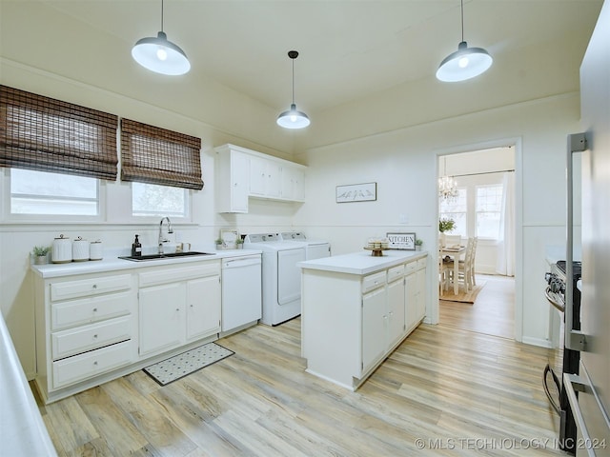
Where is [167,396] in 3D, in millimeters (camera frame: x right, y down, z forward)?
(-1046, 1277, 2086)

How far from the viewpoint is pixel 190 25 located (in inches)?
106

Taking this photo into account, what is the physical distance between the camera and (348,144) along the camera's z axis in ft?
14.4

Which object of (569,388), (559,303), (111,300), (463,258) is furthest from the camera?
(463,258)

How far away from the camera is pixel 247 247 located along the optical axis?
151 inches

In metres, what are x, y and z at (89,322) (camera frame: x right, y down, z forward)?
(-1.69, 0.73, 2.14)

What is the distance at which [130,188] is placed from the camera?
114 inches

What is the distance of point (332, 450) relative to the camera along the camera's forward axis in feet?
5.24

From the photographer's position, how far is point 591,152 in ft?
2.52

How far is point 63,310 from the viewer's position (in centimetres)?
202

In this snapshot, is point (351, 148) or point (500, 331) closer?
point (500, 331)

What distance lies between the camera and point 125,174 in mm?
2809

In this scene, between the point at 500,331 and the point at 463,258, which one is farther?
the point at 463,258

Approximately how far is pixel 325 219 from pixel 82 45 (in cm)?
357

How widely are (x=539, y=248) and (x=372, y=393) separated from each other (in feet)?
8.00

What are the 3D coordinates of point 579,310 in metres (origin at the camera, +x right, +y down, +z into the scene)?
(1.55, 0.47, 1.56)

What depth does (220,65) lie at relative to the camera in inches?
133

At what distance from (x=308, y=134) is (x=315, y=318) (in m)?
3.47

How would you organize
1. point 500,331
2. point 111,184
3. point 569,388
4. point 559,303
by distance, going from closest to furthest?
point 569,388, point 559,303, point 111,184, point 500,331

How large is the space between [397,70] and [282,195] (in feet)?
7.63

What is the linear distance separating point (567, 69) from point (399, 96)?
173 cm

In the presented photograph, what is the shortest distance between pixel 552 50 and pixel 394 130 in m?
1.75

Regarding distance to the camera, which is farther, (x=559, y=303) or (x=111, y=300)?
(x=111, y=300)
